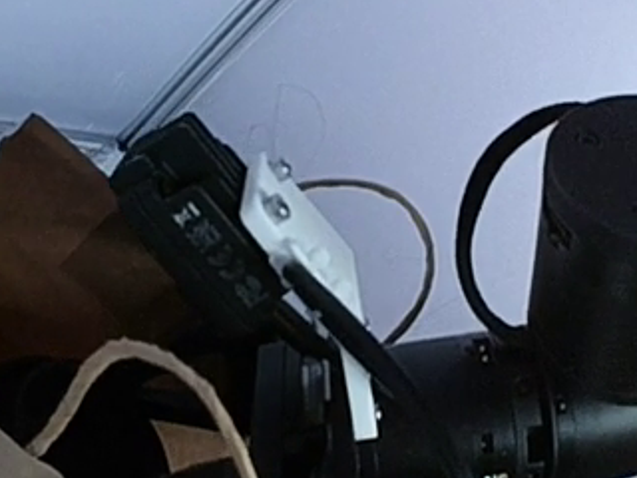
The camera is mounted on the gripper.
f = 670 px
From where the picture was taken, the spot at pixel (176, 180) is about 154 mm away.
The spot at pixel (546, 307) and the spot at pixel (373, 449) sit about 61 mm from each other.
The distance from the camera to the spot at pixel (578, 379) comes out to 169 mm.
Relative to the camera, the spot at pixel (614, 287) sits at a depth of 138 mm.
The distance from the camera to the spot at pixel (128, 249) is 259 mm.
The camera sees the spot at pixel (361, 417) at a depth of 177 mm.
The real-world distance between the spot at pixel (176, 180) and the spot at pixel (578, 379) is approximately 116 mm.
